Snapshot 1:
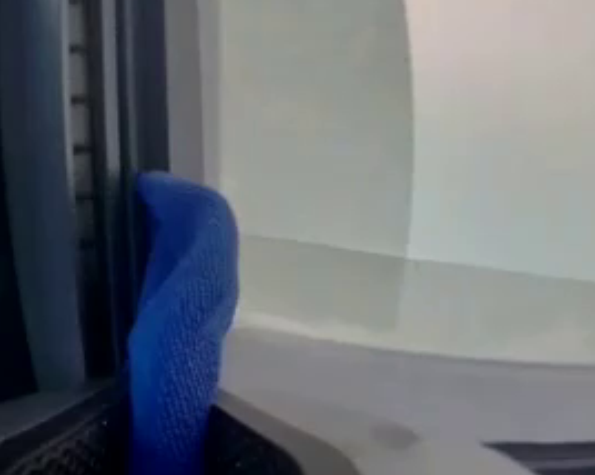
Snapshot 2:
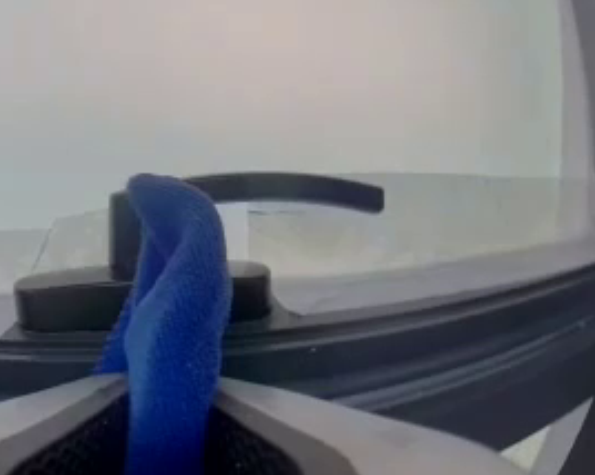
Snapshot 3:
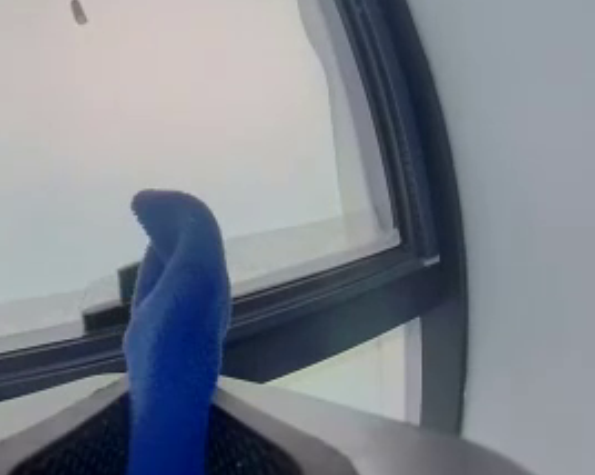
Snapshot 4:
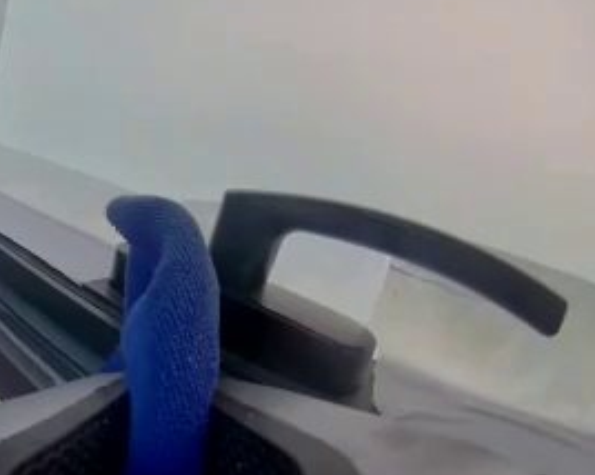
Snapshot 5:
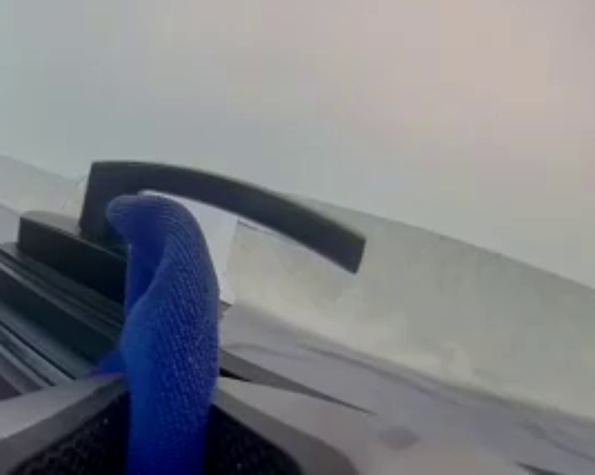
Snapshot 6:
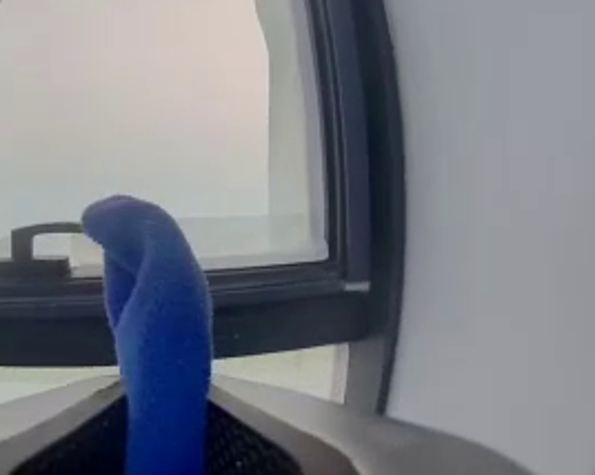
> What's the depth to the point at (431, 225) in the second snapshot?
~8.6 inches
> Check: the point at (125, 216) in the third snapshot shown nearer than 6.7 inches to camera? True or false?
false
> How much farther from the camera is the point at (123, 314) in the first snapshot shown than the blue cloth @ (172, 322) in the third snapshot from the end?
1.0 inches
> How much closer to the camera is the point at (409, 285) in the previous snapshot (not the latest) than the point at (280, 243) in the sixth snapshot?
11.0 inches
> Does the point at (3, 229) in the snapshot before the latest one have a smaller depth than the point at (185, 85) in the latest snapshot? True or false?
true
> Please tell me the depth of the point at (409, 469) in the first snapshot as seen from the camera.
~4.4 inches
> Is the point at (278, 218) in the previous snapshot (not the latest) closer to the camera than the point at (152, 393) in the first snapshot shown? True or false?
false
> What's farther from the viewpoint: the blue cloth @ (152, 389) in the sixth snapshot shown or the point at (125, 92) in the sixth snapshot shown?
the point at (125, 92) in the sixth snapshot shown
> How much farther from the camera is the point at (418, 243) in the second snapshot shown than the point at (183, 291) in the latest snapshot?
5.0 inches
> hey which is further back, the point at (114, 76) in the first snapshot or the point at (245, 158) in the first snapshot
the point at (245, 158) in the first snapshot
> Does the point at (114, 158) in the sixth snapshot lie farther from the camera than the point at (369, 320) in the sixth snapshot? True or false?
false
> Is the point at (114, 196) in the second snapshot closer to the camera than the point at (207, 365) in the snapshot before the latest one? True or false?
false
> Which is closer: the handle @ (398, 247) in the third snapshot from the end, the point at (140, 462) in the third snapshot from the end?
the point at (140, 462) in the third snapshot from the end
